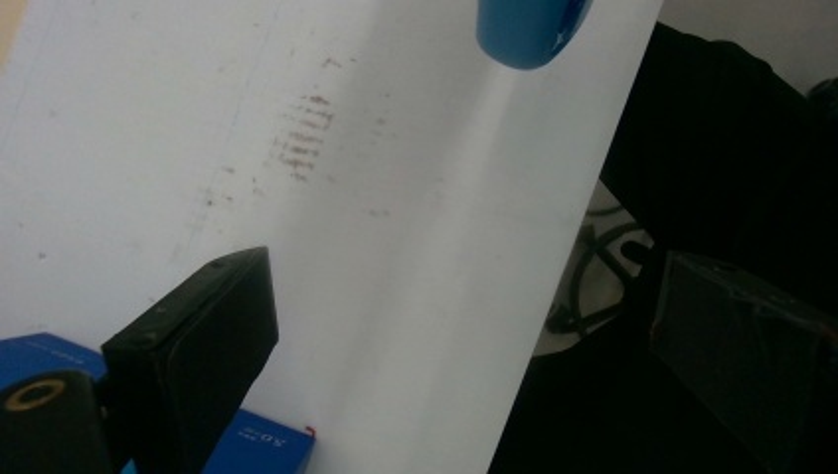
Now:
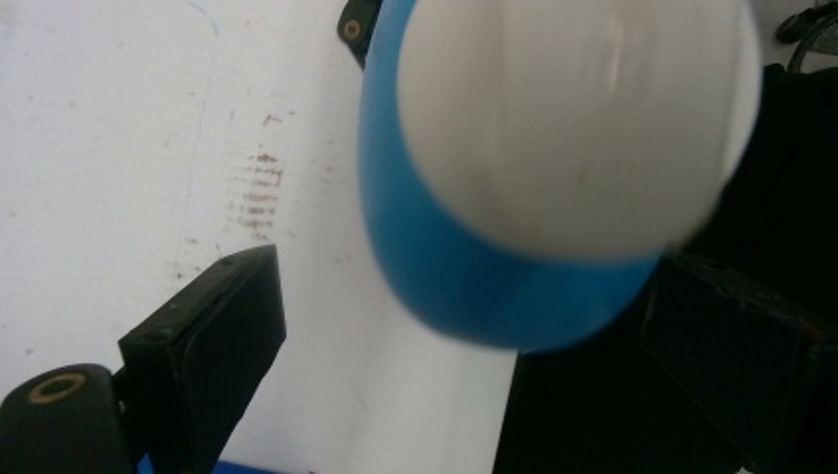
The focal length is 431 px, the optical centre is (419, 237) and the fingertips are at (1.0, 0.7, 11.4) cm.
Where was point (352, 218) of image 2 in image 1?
[398, 174]
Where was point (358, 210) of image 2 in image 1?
[403, 166]
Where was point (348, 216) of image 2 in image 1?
[392, 171]
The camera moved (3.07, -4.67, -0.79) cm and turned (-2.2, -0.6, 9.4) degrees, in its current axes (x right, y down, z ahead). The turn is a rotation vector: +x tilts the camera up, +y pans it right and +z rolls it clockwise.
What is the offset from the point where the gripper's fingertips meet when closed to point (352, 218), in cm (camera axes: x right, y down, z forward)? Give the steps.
Match in image 1: (398, 174)
Lens distortion: small
With the camera's turn undone = (398, 174) rotated by (2.2, 0.6, -9.4) degrees = (391, 161)
Shift in y = 161 - 218 = -57 px
Pixels from centre = 161 - 237 = -76 px
Depth = (focal length × move down - pixels from centre × move ahead) / shift = (431 × (-4.67) - (-76) × (-0.79)) / (-57) = (-2012.77 - 60.04) / (-57) = -2072.81 / (-57) = 36.4 cm
Right of the camera = (x - centre x) × depth / focal length = (352 - 419) × 36.4 / 431 = -5.7 cm
Down from the camera = (y - centre y) × depth / focal length = (218 - 237) × 36.4 / 431 = -1.6 cm
Offset = (right, down, depth) - fingertips = (-5.7, -1.6, 36.4) - (1.0, 0.7, 11.4) = (-6.7, -2.3, 25.0) cm
Between the fingers? no
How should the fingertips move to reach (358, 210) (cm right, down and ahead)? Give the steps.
Match in image 1: (403, 166)
Lens distortion: small
With the camera's turn undone = (403, 166) rotated by (2.2, 0.6, -9.4) degrees = (395, 152)
Shift in y = 152 - 210 = -58 px
Pixels from centre = 152 - 237 = -85 px
Depth = (focal length × move down - pixels from centre × move ahead) / shift = (431 × (-4.67) - (-85) × (-0.79)) / (-58) = (-2012.77 - 67.15) / (-58) = -2079.92 / (-58) = 35.9 cm
Right of the camera = (x - centre x) × depth / focal length = (358 - 419) × 35.9 / 431 = -5.1 cm
Down from the camera = (y - centre y) × depth / focal length = (210 - 237) × 35.9 / 431 = -2.2 cm
Offset = (right, down, depth) - fingertips = (-5.1, -2.2, 35.9) - (1.0, 0.7, 11.4) = (-6.1, -2.9, 24.5) cm
Between the fingers? no
